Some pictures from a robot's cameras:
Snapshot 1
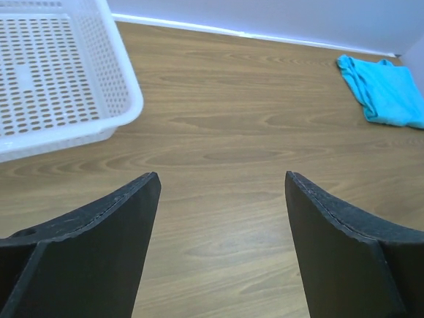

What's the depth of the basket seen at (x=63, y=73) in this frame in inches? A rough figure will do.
18 inches
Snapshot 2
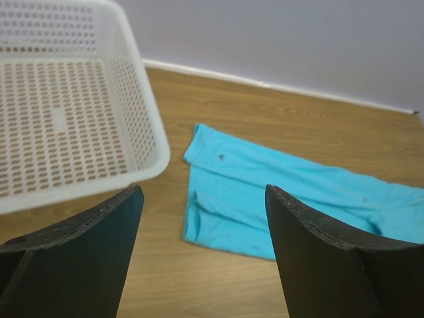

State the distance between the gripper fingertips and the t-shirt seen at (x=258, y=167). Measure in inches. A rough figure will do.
14 inches
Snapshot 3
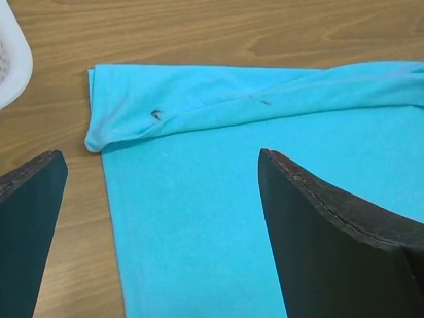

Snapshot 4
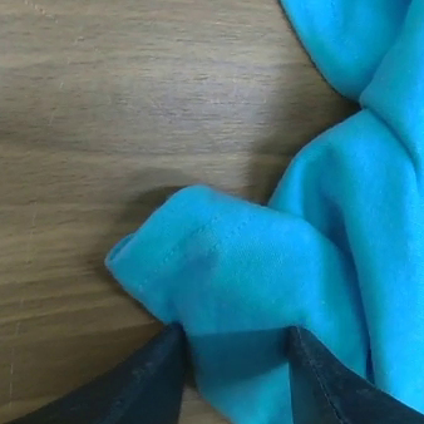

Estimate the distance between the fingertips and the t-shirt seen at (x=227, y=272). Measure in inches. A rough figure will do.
1 inch
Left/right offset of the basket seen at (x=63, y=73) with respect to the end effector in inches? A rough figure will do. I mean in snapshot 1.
left 11 inches
